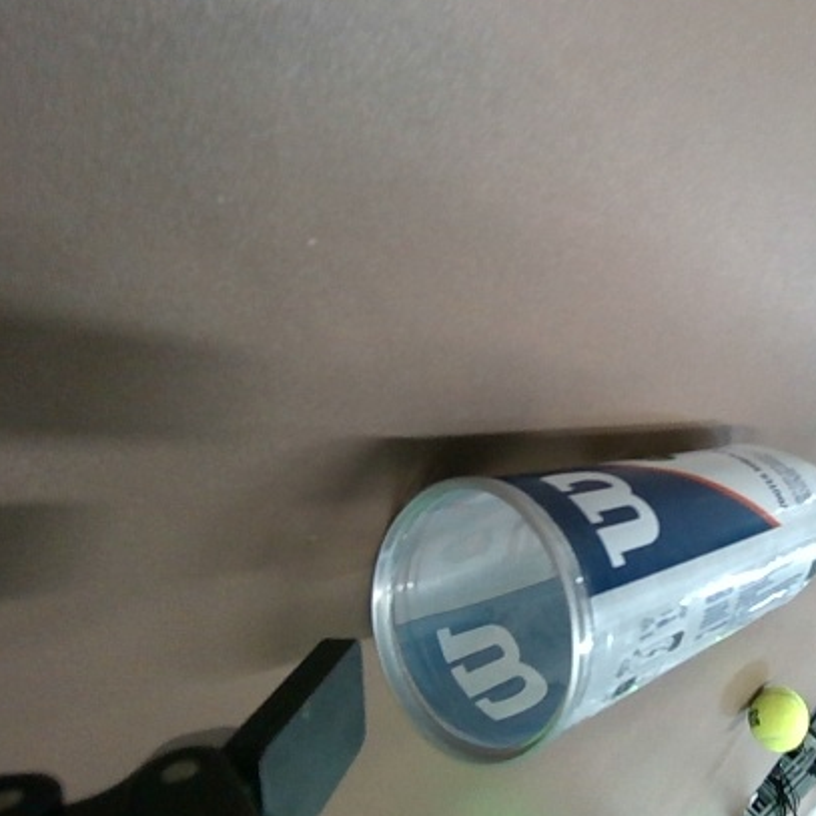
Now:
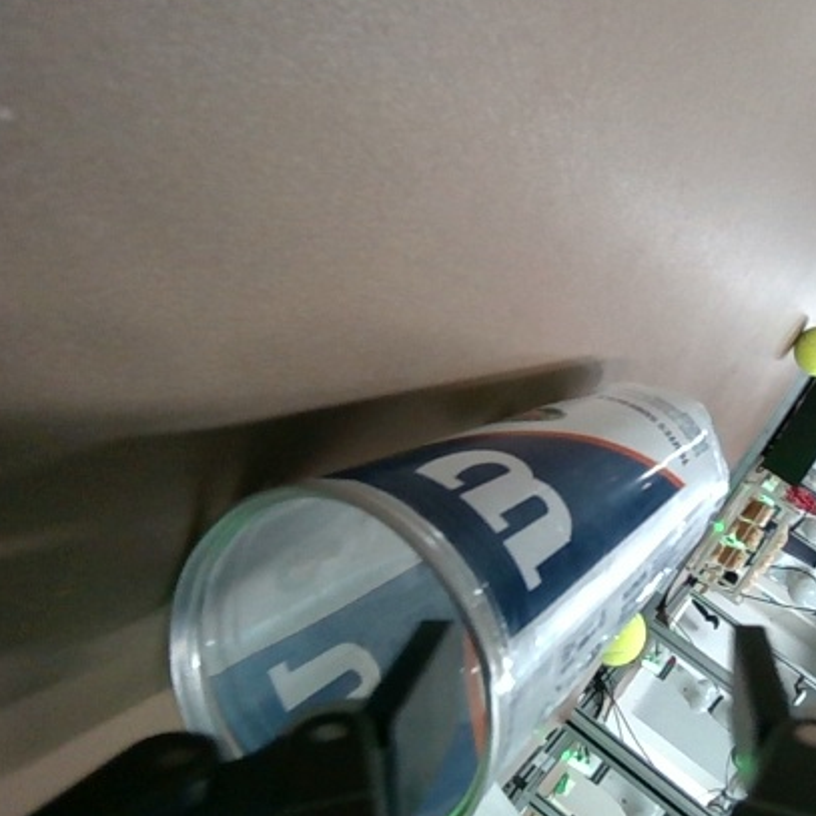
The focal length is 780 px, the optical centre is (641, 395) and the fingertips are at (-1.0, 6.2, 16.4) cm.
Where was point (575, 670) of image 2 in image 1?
[653, 644]
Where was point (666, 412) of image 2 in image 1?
[773, 466]
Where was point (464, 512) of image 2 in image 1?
[570, 506]
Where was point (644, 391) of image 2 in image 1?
[759, 451]
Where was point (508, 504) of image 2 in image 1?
[605, 506]
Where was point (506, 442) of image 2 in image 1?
[617, 469]
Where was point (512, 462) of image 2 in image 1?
[616, 481]
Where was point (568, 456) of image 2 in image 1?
[666, 484]
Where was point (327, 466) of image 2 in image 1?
[485, 474]
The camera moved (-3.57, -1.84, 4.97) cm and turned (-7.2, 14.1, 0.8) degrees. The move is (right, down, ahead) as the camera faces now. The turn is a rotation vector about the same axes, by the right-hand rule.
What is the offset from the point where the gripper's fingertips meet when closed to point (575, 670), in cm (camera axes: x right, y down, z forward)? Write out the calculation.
Same point in image 1: (653, 644)
Lens distortion: small
With the camera's turn undone = (653, 644) rotated by (7.2, -14.1, -0.8) degrees = (463, 545)
Disparity in y = 545 - 670 = -125 px
Pixels from centre = 545 - 395 = 150 px
Depth = (focal length · move down - pixels from centre · move ahead) / disparity = (780 · (-1.84) - 150 · 4.97) / (-125) = (-1435.2 - 745.5) / (-125) = -2180.7 / (-125) = 17.4 cm
Right of the camera = (x - centre x) · depth / focal length = (575 - 641) · 17.4 / 780 = -1.5 cm
Down from the camera = (y - centre y) · depth / focal length = (670 - 395) · 17.4 / 780 = 6.1 cm
From the fingertips = (right, down, depth) - fingertips = (-1.5, 6.1, 17.4) - (-1.0, 6.2, 16.4) = (-0.5, -0.1, 1.0) cm
If I closed now, would that point be between the fingertips? maybe
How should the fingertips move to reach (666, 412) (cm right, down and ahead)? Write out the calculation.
Same point in image 1: (773, 466)
Lens distortion: small
With the camera's turn undone = (773, 466) rotated by (7.2, -14.1, -0.8) degrees = (580, 367)
Disparity in x = 580 - 666 = -86 px
Pixels from centre = 580 - 641 = -61 px
Depth = (focal length · move right - pixels from centre · move ahead) / disparity = (780 · (-3.57) - (-61) · 4.97) / (-86) = (-2784.6 - (-303.17)) / (-86) = -2481.43 / (-86) = 28.9 cm
Right of the camera = (x - centre x) · depth / focal length = (666 - 641) · 28.9 / 780 = 0.9 cm
Down from the camera = (y - centre y) · depth / focal length = (412 - 395) · 28.9 / 780 = 0.6 cm
From the fingertips = (right, down, depth) - fingertips = (0.9, 0.6, 28.9) - (-1.0, 6.2, 16.4) = (1.9, -5.6, 12.5) cm
If I closed now, would that point be between the fingertips? no
